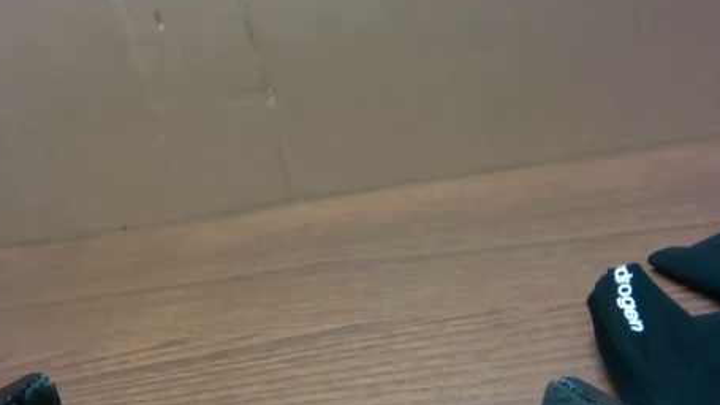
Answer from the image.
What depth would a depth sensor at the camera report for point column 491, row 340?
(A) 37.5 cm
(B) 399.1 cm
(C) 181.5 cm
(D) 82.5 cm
(A) 37.5 cm
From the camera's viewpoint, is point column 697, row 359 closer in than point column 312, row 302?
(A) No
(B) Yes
(B) Yes
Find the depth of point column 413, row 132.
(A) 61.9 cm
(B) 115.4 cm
(A) 61.9 cm
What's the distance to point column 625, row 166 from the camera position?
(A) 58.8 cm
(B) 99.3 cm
(A) 58.8 cm
